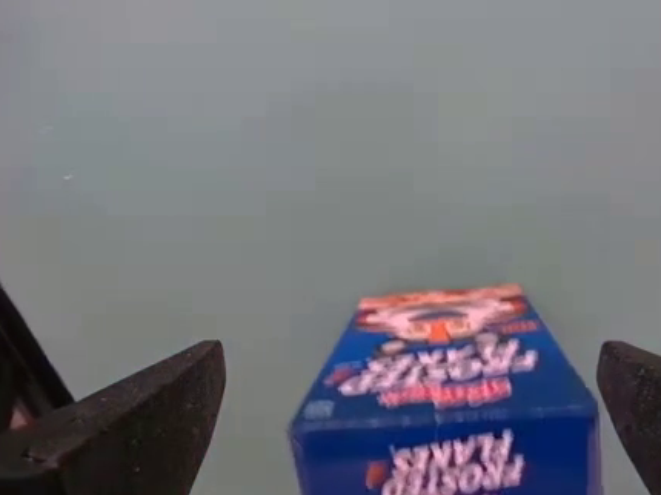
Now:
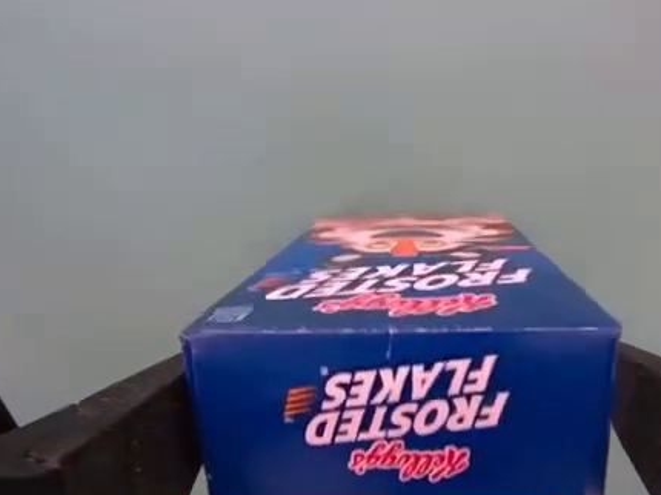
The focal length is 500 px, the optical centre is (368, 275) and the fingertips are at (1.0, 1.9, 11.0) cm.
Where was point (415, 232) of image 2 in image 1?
[445, 313]
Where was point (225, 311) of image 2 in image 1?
[314, 406]
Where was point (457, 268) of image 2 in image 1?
[480, 353]
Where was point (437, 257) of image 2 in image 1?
[464, 342]
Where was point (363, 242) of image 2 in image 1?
[403, 326]
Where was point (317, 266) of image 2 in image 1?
[371, 356]
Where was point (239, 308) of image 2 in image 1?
[323, 403]
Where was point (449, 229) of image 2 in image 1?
[472, 306]
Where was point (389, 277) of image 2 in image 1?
[430, 367]
